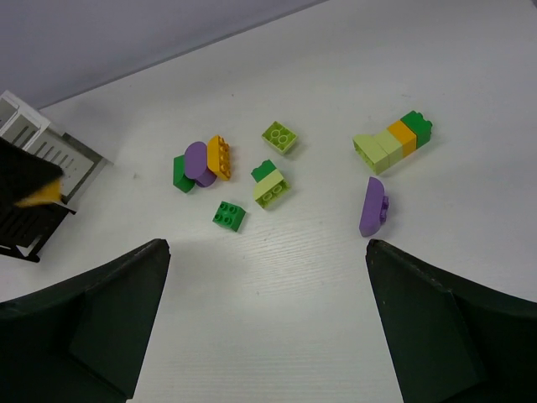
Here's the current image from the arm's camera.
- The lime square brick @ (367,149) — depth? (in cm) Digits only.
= 38.9
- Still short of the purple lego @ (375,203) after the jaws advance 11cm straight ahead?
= Yes.
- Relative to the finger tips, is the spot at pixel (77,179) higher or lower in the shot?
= Higher.
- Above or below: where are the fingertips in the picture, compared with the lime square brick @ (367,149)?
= Below.
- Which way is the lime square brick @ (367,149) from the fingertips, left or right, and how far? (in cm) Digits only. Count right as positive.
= +11.9
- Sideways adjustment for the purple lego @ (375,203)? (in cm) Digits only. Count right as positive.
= +11.8
